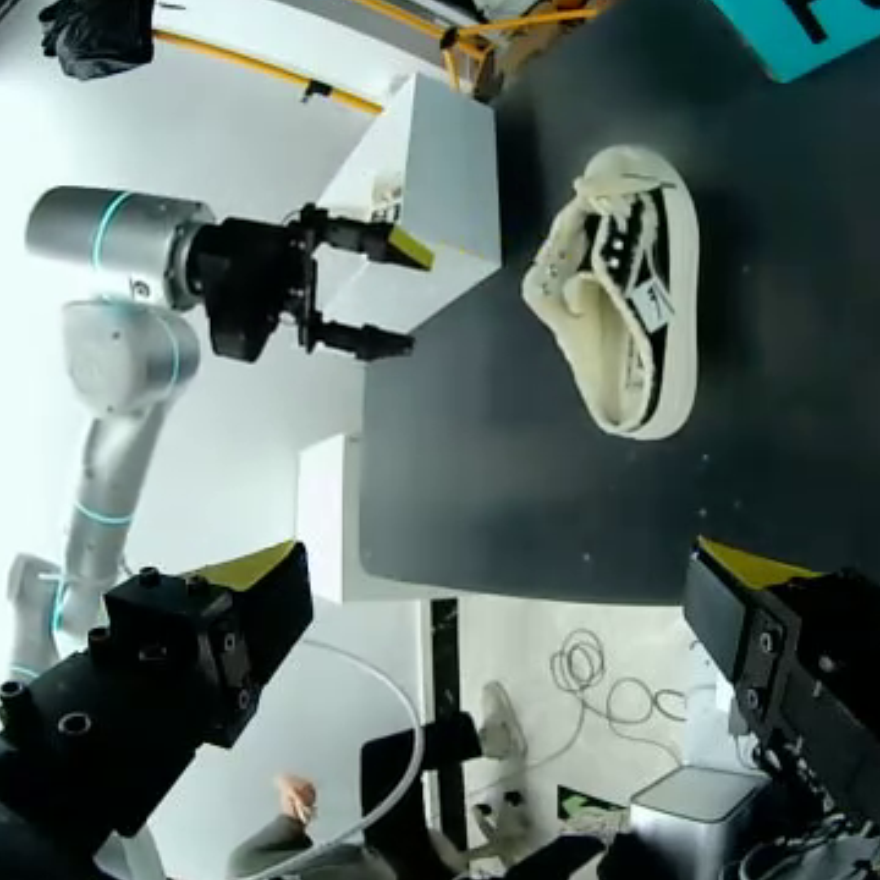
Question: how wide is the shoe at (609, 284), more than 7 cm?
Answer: Yes

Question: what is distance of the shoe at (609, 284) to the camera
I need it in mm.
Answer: 354

